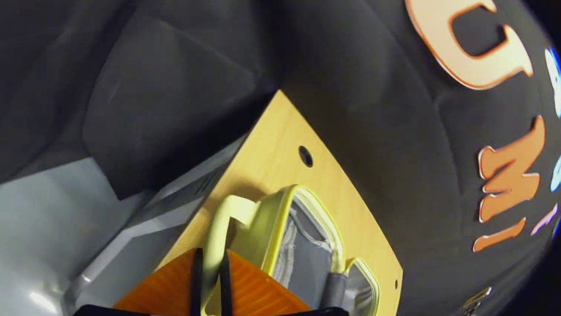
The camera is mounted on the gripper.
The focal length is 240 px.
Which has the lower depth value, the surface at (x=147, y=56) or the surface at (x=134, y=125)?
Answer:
The surface at (x=147, y=56)
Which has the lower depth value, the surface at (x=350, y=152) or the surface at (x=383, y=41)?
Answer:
The surface at (x=383, y=41)
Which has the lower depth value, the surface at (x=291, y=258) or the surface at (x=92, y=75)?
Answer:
The surface at (x=291, y=258)
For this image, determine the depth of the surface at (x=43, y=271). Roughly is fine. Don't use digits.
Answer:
Three hundred ninety-nine millimetres
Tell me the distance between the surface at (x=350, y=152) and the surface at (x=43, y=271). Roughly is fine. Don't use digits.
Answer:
One thousand fifty-eight millimetres
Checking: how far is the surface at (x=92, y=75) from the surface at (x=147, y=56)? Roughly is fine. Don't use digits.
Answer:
One hundred forty-nine millimetres
